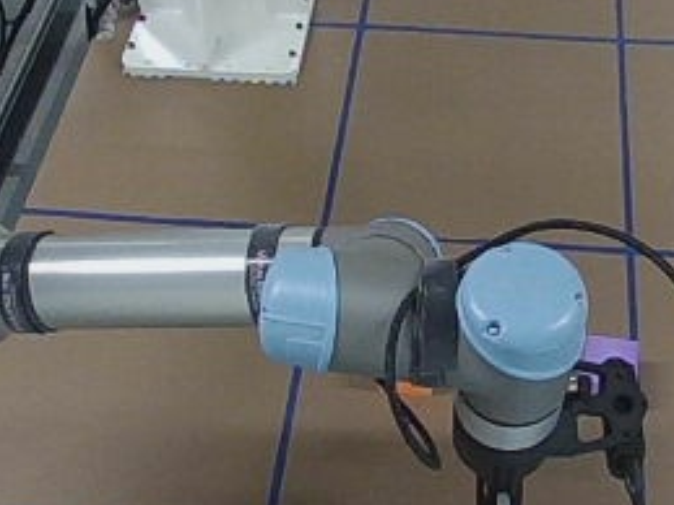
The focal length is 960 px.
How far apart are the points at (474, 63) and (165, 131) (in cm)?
46.1
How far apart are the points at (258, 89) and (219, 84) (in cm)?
5.9
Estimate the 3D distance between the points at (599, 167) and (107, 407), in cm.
70.0
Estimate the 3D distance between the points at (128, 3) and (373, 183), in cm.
50.5
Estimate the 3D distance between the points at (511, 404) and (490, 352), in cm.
5.9
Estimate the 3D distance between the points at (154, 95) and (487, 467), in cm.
93.4
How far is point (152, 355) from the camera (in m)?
1.148
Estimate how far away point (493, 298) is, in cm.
54.6
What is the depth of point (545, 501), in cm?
104.4
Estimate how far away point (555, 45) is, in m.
1.455
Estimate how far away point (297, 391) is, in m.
1.118
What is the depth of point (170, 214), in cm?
126.6
